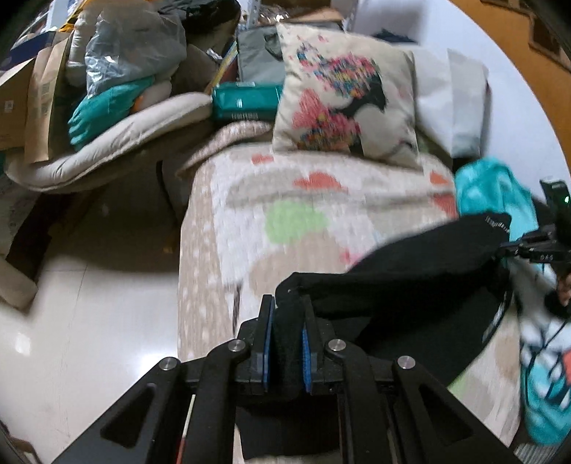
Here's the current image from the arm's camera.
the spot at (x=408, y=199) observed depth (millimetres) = 391
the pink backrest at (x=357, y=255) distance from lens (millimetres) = No pink backrest in view.
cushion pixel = (x=346, y=105)
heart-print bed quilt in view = Yes.
